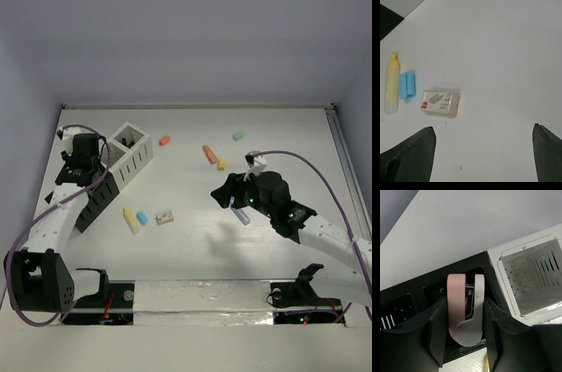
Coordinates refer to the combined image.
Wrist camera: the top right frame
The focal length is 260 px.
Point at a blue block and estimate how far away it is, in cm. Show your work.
Pixel: (407, 83)
Opposite edges: (407, 71), (407, 98)
Apparent size = 98 - 71 = 27 px
True size ≈ 4.2 cm
Distance from the camera = focal length * true size / apparent size = 260 * 4.2 / 27 = 40.4 cm
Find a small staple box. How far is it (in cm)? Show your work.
Pixel: (439, 102)
Opposite edges: (438, 114), (441, 91)
Apparent size = sqrt((441 - 438)^2 + (114 - 91)^2) = 23 px
True size ≈ 3.1 cm
Distance from the camera = focal length * true size / apparent size = 260 * 3.1 / 23 = 35.0 cm
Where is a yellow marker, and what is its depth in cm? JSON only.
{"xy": [392, 83], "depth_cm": 40.8}
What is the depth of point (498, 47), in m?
0.34
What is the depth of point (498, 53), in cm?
33.7
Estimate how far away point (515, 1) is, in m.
0.34
